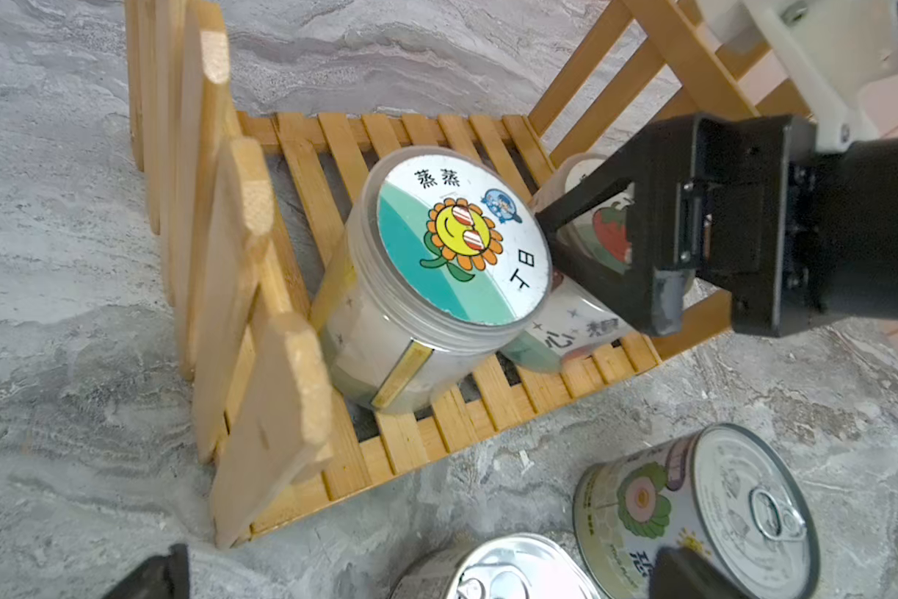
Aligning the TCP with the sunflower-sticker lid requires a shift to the right.
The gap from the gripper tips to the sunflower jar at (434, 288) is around 91mm.
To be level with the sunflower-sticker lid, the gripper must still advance 115mm.
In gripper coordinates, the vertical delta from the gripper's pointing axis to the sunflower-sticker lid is 20mm up.
